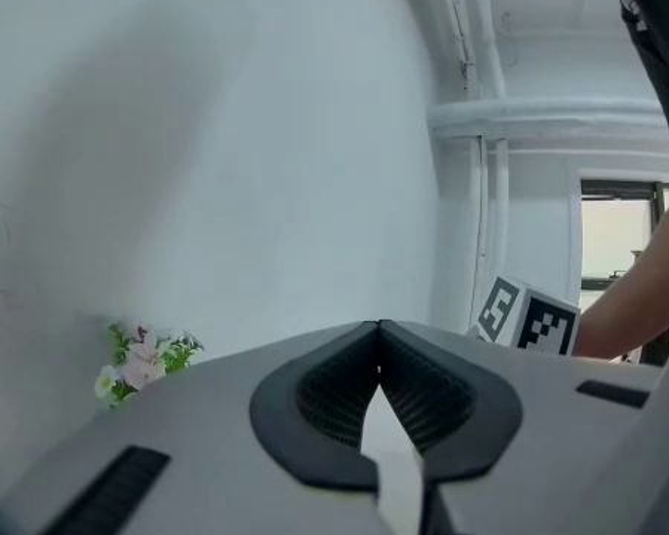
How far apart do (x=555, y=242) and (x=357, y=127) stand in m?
1.57

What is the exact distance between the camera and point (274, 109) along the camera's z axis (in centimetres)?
40.4

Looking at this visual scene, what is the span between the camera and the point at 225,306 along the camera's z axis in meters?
0.41

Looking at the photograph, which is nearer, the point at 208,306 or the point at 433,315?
the point at 208,306

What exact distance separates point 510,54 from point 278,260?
216.5 centimetres

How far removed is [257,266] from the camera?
0.46m

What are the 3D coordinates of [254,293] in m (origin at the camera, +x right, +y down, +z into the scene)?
(-0.162, 0.055, 0.466)

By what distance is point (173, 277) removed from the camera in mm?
333

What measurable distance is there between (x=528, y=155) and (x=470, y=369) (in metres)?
1.89

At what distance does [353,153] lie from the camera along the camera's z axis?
64.5 centimetres

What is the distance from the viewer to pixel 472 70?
40.19 inches

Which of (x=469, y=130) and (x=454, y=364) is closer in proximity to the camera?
(x=454, y=364)

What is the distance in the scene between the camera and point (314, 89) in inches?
18.41

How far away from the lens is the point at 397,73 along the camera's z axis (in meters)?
0.77

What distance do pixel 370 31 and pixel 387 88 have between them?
0.24m

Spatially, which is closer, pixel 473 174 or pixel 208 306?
pixel 208 306

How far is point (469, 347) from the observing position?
0.08 m

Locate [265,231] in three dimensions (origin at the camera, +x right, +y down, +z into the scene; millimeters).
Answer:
(-145, -72, 465)

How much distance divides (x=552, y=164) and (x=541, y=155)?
0.343 feet

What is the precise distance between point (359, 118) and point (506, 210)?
1136mm

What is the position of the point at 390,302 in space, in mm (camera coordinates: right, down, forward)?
(248, 164, 1009)

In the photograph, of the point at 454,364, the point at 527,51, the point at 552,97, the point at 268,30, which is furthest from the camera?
the point at 527,51

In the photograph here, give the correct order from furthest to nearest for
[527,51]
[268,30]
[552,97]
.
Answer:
[527,51] → [552,97] → [268,30]
